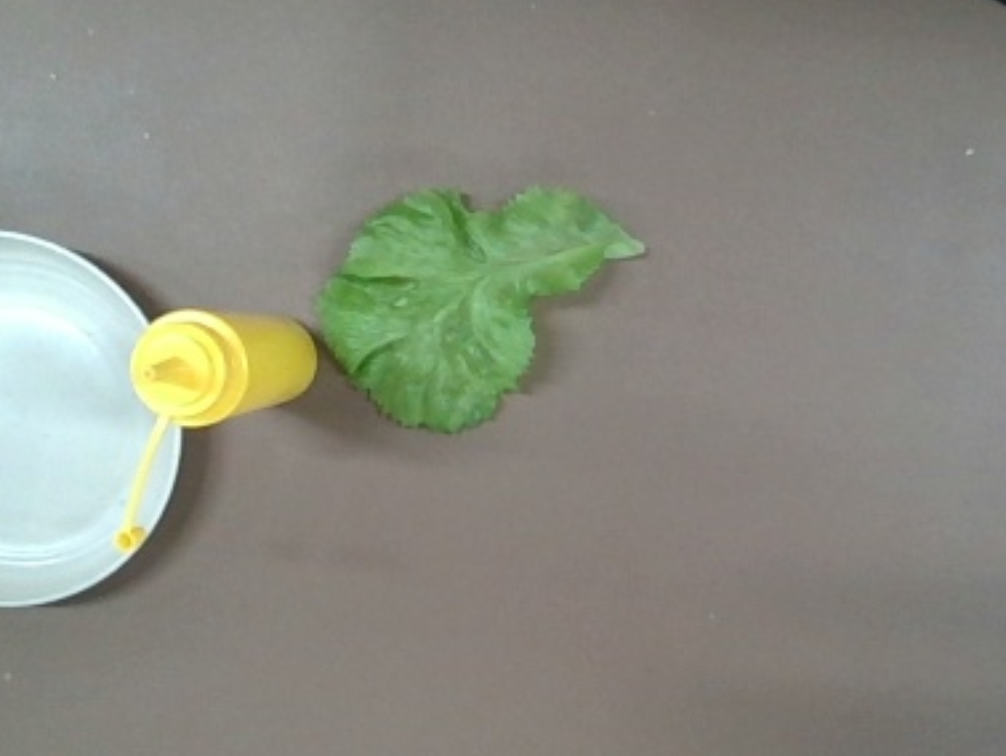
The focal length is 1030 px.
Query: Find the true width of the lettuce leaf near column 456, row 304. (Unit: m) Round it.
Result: 0.14 metres
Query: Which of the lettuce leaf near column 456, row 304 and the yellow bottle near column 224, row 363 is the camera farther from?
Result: the lettuce leaf
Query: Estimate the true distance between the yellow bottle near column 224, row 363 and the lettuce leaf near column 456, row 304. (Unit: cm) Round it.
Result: 15 centimetres
